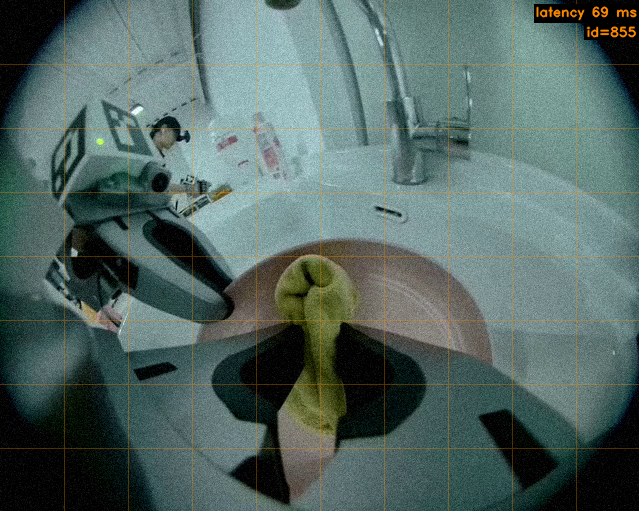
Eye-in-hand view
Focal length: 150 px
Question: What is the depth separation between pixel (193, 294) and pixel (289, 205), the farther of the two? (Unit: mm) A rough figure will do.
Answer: 324 mm

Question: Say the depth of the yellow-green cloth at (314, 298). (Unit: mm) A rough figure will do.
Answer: 86 mm

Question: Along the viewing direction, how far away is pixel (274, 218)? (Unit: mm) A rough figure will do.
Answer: 389 mm

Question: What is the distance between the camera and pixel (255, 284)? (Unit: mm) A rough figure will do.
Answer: 107 mm

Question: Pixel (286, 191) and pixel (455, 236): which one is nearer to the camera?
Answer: pixel (455, 236)

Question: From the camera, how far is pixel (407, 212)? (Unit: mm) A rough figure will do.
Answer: 158 mm

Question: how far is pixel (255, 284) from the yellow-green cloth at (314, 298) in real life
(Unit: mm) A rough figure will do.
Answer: 51 mm

